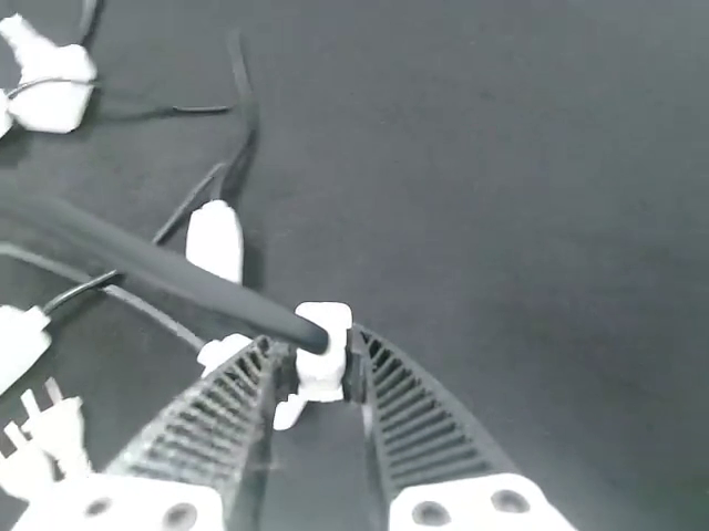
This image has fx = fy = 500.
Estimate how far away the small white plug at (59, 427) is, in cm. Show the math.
True size ≈ 2.9 cm
Endpoints: (28, 432), (83, 424)
Size in the image = √((83 - 28)² + (432 - 424)²) = 56 px
Distance = focal length · true size / size in the image = 500 · 2.9 / 56 = 25.9 cm
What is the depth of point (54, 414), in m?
0.253
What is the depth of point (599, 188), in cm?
28.9
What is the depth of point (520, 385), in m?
0.259
